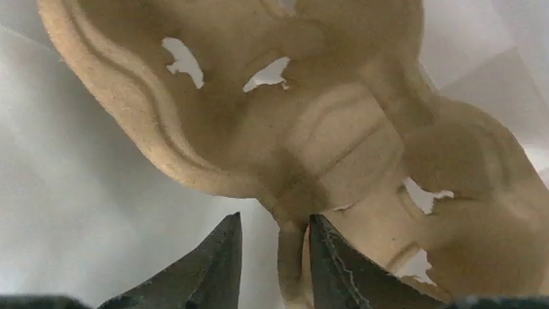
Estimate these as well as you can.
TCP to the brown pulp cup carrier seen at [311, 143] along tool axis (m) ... 0.027
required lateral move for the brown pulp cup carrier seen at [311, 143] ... right
